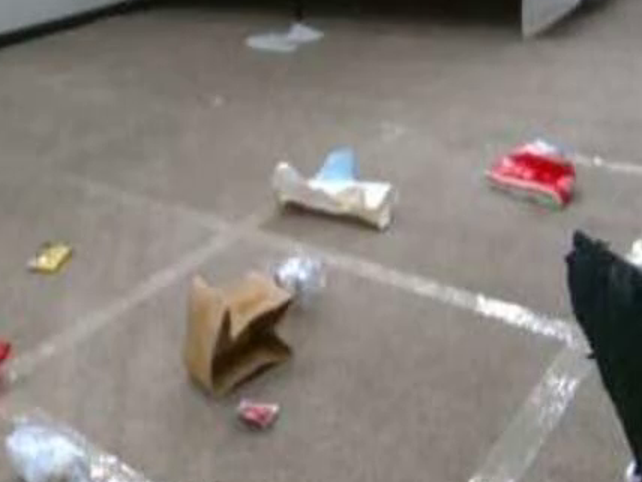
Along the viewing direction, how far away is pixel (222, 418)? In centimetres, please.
87.4 cm
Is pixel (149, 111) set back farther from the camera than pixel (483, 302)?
yes
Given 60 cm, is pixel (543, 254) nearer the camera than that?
no
